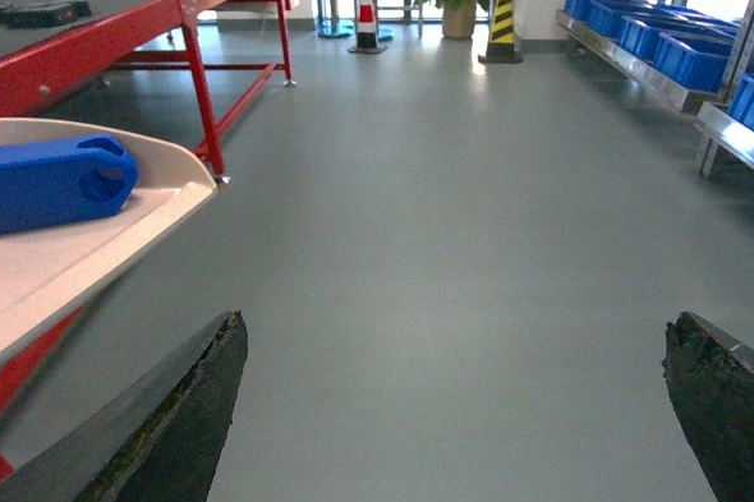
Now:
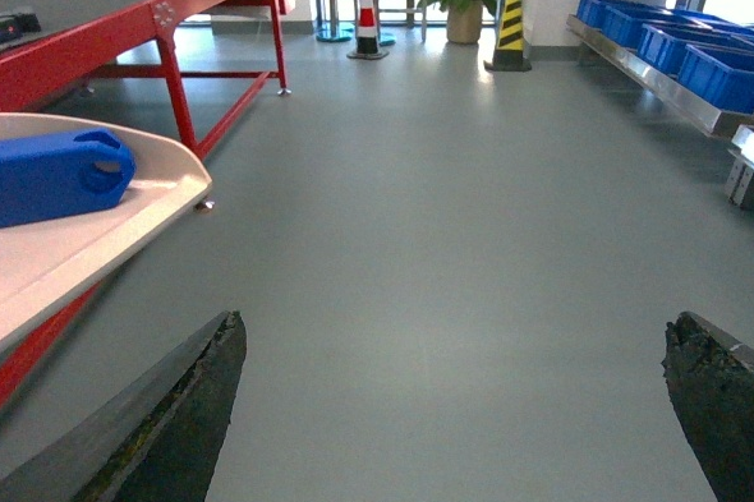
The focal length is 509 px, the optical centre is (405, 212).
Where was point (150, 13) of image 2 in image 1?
[176, 3]
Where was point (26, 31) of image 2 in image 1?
[81, 15]
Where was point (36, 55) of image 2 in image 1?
[93, 34]
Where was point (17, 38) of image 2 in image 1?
[76, 21]
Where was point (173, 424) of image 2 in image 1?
on the gripper
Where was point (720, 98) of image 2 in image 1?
[688, 80]
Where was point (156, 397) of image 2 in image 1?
on the gripper
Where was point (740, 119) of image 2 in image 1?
[705, 97]
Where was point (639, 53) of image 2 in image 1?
[619, 42]
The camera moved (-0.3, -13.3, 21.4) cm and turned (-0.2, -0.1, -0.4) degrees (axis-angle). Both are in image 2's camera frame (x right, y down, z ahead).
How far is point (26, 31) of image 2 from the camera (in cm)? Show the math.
Same point in image 1: (81, 15)
Lens distortion: small
With the camera's turn undone = (81, 15) rotated by (0.2, 0.1, 0.4) degrees = (83, 11)
Parallax in x = 83 − 26 = 57 px
Pixels from centre = 83 − 405 = -322 px
Depth = (focal length × move right − pixels from centre × move ahead) ÷ parallax = (509 × (-0.3) − (-322) × 21.4) ÷ 57 = (-152.7 − (-6890.8)) ÷ 57 = 6738.1 ÷ 57 = 118.2 cm
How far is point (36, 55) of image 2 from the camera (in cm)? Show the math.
Same point in image 1: (93, 34)
Lens distortion: small
With the camera's turn undone = (93, 34) rotated by (0.2, 0.1, 0.4) degrees = (95, 30)
Parallax in x = 95 − 36 = 59 px
Pixels from centre = 95 − 405 = -310 px
Depth = (focal length × move right − pixels from centre × move ahead) ÷ parallax = (509 × (-0.3) − (-310) × 21.4) ÷ 59 = (-152.7 − (-6634)) ÷ 59 = 6481.3 ÷ 59 = 109.9 cm
